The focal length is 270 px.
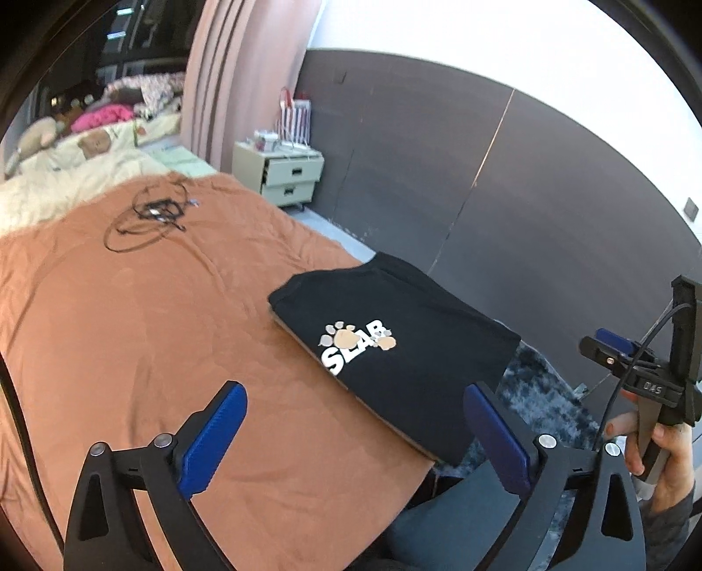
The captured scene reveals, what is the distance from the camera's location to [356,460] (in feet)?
0.980

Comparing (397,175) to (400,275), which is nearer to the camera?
(400,275)

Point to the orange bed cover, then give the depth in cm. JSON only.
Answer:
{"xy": [132, 316], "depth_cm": 34.4}

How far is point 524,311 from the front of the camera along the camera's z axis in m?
1.081

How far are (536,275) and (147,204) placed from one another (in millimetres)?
1460

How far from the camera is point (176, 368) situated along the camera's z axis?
31.4cm

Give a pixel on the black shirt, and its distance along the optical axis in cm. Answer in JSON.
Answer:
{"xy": [395, 347], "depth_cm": 37.9}

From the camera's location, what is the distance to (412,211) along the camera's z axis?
126.3 centimetres

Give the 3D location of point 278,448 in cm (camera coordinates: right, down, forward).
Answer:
(-8.9, 17.4, 28.4)

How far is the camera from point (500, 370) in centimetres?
37.0

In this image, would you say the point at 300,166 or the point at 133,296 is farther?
the point at 300,166

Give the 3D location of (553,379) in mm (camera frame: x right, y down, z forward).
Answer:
(1021, 383, 1056)

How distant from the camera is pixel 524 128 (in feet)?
2.504

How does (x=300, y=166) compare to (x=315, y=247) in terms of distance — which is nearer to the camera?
(x=315, y=247)

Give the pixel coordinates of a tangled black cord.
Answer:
[149,215]

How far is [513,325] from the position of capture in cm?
114.4

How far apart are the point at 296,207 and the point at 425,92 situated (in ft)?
3.453

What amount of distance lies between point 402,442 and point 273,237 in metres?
0.499

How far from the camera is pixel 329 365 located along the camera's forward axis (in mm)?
346

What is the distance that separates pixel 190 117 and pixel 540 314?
199.9cm
